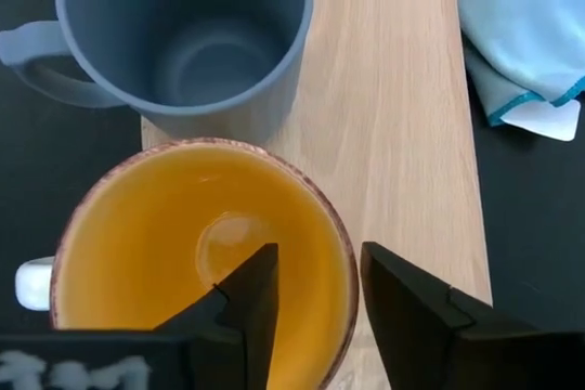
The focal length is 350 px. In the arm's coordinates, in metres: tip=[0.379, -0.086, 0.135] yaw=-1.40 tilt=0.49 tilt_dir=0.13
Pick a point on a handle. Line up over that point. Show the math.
Handle: pixel (35, 272)
Where the gripper would land: (318, 258)
Offset right in the image ~ -0.098 m
Offset up in the image ~ -0.007 m
Image right, in the arm's axes = (cos(yaw), sin(yaw)) = (cos(-1.40), sin(-1.40)) = (0.170, -0.985)
Image up, in the arm's axes = (-sin(yaw), cos(yaw)) = (0.985, 0.170)
Move = offset right * image right + offset up * image up = -0.098 * (0.170, -0.985) + (-0.007) * (0.985, 0.170) = (-0.024, 0.095) m
Target = tip + move = (0.379, -0.086) + (-0.024, 0.095) = (0.355, 0.009) m
Length of the move = sqrt((-0.024)**2 + 0.095**2) = 0.098 m
Lined up before the move (within 0.02 m)? 0.098 >= 0.02, so no
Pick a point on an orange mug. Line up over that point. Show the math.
Orange mug: pixel (203, 198)
Where the gripper would land: (318, 258)
Offset right in the image ~ -0.040 m
Offset up in the image ~ 0.020 m
Image right, in the arm's axes = (cos(yaw), sin(yaw)) = (cos(-1.40), sin(-1.40)) = (0.170, -0.985)
Image up, in the arm's axes = (-sin(yaw), cos(yaw)) = (0.985, 0.170)
Move = offset right * image right + offset up * image up = -0.040 * (0.170, -0.985) + 0.020 * (0.985, 0.170) = (0.013, 0.043) m
Target = tip + move = (0.379, -0.086) + (0.013, 0.043) = (0.392, -0.043) m
Length of the move = sqrt(0.013**2 + 0.043**2) = 0.045 m
Lined up before the move (within 0.02 m)? 0.045 >= 0.02, so no
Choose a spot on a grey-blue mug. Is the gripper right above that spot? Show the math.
Grey-blue mug: pixel (193, 60)
Where the gripper would land: (318, 258)
Offset right in the image ~ -0.062 m
Offset up in the image ~ 0.110 m
Image right, in the arm's axes = (cos(yaw), sin(yaw)) = (cos(-1.40), sin(-1.40)) = (0.170, -0.985)
Image up, in the arm's axes = (-sin(yaw), cos(yaw)) = (0.985, 0.170)
Move = offset right * image right + offset up * image up = -0.062 * (0.170, -0.985) + 0.110 * (0.985, 0.170) = (0.098, 0.080) m
Target = tip + move = (0.379, -0.086) + (0.098, 0.080) = (0.477, -0.006) m
Length of the move = sqrt(0.098**2 + 0.080**2) = 0.127 m
Lined up (within 0.02 m)? 0.127 >= 0.02, so no
